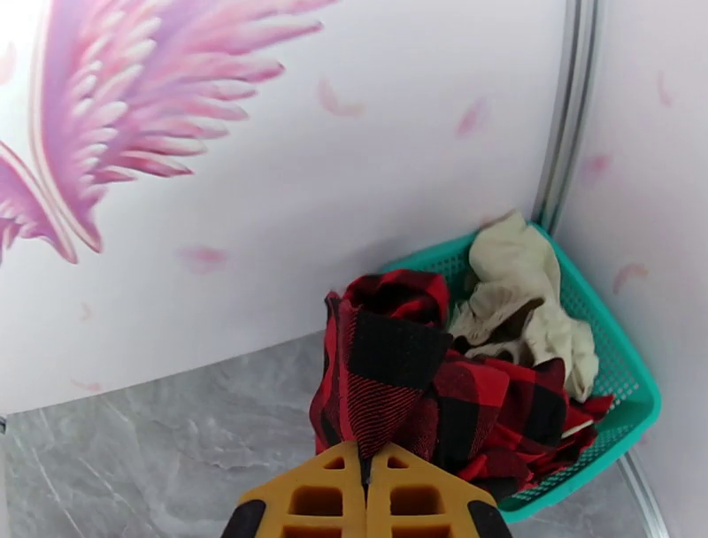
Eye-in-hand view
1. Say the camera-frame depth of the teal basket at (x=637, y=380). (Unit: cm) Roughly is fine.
around 35 cm
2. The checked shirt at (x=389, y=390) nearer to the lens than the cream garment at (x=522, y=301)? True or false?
true
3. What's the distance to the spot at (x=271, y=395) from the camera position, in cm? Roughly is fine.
around 49 cm
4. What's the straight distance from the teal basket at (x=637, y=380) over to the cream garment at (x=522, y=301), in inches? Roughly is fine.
around 8 in
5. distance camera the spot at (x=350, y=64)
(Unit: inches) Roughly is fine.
around 12 in
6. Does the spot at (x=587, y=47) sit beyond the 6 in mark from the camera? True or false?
true
